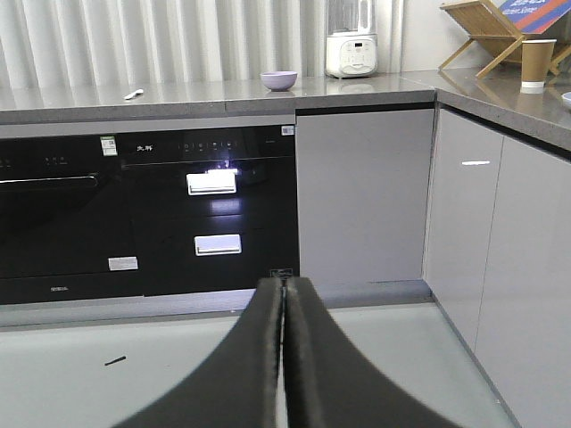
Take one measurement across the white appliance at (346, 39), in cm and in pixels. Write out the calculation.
Real size ≈ 20.0 cm
Edge pixels: (326, 39), (376, 39)
Size in pixels = 376 - 326 = 50 px
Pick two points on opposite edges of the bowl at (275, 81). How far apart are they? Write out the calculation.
Real size ≈ 11.7 cm
Edge pixels: (261, 81), (295, 81)
Size in pixels = 295 - 261 = 34 px
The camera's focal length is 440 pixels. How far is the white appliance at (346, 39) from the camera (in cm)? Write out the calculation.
Depth = focal length * real size / size in pixels = 440 * 20.0 / 50 = 176.0 cm
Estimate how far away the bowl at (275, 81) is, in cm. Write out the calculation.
Depth = focal length * real size / size in pixels = 440 * 11.7 / 34 = 151.4 cm
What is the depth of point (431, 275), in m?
1.623
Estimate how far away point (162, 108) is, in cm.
140.5
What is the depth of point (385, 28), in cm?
192.6
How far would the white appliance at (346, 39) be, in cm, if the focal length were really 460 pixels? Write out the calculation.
Depth = focal length * real size / size in pixels = 460 * 20.0 / 50 = 184.0 cm
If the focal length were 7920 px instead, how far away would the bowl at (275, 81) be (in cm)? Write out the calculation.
Depth = focal length * real size / size in pixels = 7920 * 11.7 / 34 = 2725.4 cm
